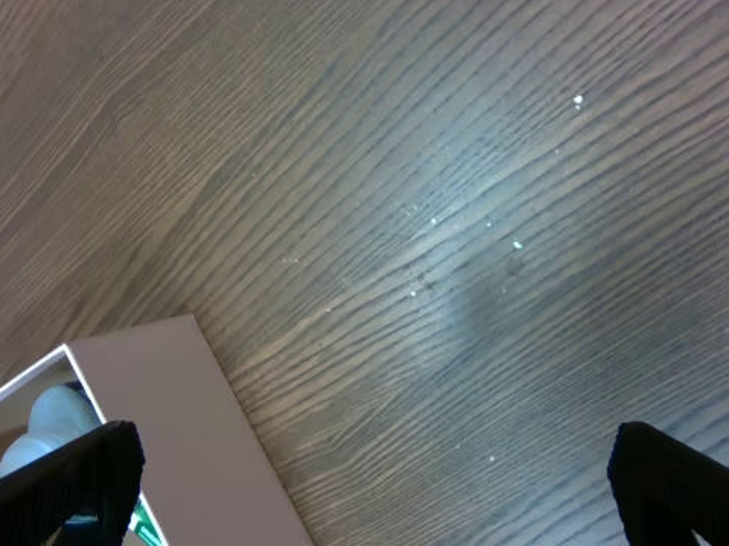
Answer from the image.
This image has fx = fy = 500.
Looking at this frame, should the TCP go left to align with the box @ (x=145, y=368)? yes
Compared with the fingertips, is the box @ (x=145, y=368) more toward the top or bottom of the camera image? The box @ (x=145, y=368) is nearer the top of the camera image than the fingertips.
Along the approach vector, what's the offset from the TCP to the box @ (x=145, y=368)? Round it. 0.17 meters or so.
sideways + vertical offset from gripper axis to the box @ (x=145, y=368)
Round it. Move the gripper 0.13 meters left and 0.10 meters down.
